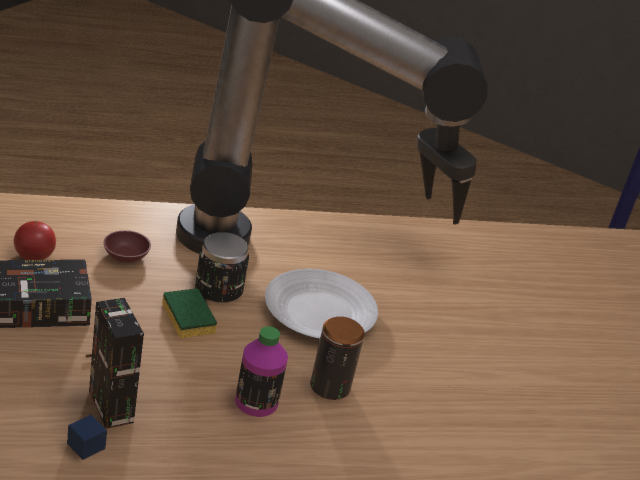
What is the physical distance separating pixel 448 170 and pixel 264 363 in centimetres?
51.8

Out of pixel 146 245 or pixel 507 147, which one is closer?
pixel 146 245

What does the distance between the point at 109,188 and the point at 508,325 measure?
85.12 inches

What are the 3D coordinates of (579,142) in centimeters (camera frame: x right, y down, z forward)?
(107.4, -40.4, 446.4)

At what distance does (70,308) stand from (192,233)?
0.32 metres

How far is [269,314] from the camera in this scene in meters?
1.85

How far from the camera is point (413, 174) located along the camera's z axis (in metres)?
4.27

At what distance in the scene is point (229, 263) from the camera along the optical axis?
1.81 metres

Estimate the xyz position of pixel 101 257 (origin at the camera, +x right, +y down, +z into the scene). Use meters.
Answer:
(-0.386, 0.031, 1.905)

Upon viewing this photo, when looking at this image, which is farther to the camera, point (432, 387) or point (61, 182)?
point (61, 182)

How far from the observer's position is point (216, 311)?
1836mm

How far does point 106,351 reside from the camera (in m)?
1.51

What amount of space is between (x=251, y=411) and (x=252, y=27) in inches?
24.24

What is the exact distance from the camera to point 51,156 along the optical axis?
3903 mm

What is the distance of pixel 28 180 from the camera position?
374.5cm

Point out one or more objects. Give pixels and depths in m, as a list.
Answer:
- block (86, 437): 1.489 m
- plate (318, 300): 1.907 m

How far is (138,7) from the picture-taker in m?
5.17

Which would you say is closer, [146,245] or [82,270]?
[82,270]
